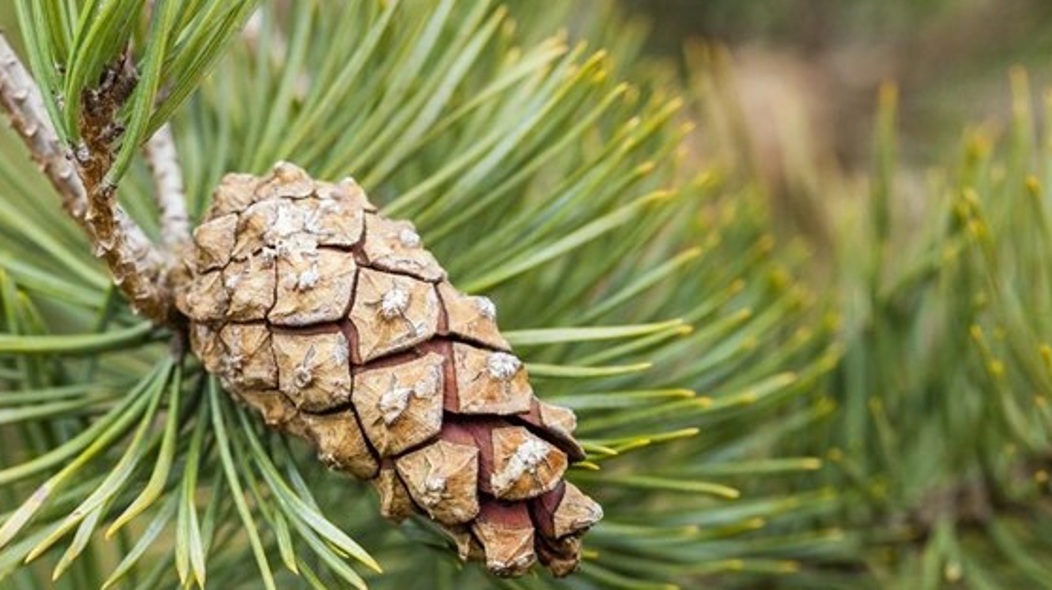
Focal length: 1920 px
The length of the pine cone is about 4.8 cm.
